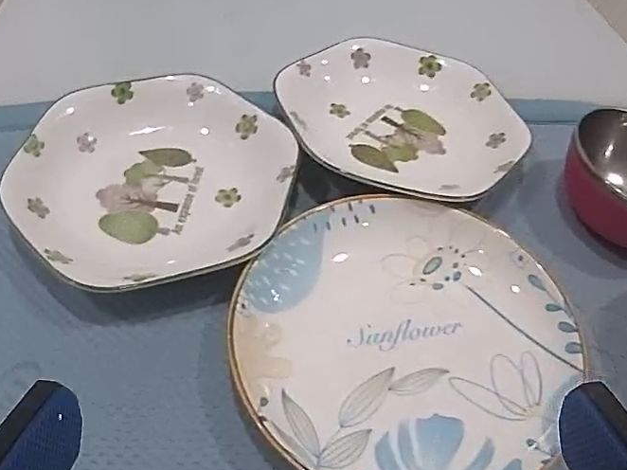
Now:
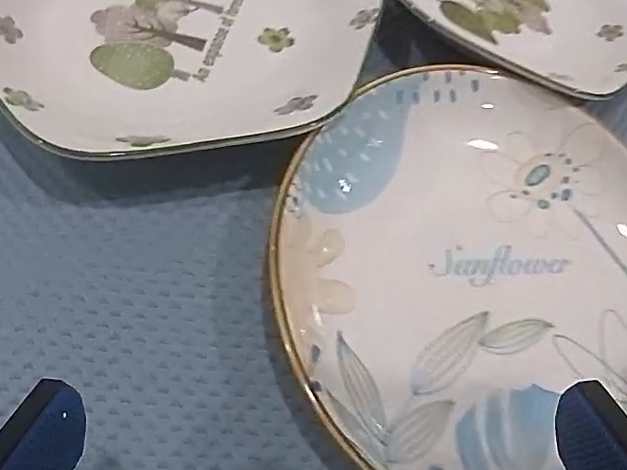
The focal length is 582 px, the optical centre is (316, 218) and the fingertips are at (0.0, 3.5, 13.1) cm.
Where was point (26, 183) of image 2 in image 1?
[65, 313]
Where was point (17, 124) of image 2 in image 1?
[56, 272]
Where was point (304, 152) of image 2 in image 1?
[246, 273]
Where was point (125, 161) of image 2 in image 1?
[131, 291]
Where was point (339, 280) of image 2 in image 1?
[280, 356]
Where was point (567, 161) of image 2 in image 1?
[456, 251]
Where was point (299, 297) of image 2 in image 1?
[251, 369]
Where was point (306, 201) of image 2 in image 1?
[251, 306]
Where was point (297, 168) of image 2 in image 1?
[242, 284]
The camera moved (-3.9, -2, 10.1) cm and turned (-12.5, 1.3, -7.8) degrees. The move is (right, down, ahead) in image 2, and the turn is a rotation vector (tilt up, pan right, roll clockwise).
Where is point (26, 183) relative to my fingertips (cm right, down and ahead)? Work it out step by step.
In image 1: (65, 313)
Lens distortion: too large to triangulate
Estimated depth: about 20.6 cm
Right of the camera: about -11.3 cm
Down from the camera: about -1.4 cm
Offset = (right, down, depth) - fingertips = (-11.3, -1.4, 20.6) - (0.0, 3.5, 13.1) = (-11.3, -4.9, 7.5) cm
Is that point where the fingertips would close? no
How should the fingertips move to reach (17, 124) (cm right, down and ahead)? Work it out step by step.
In image 1: (56, 272)
Lens distortion: too large to triangulate
Estimated depth: about 17.9 cm
Right of the camera: about -10.2 cm
Down from the camera: about -3.2 cm
Offset = (right, down, depth) - fingertips = (-10.2, -3.2, 17.9) - (0.0, 3.5, 13.1) = (-10.2, -6.7, 4.8) cm
Is that point where the fingertips would close? no
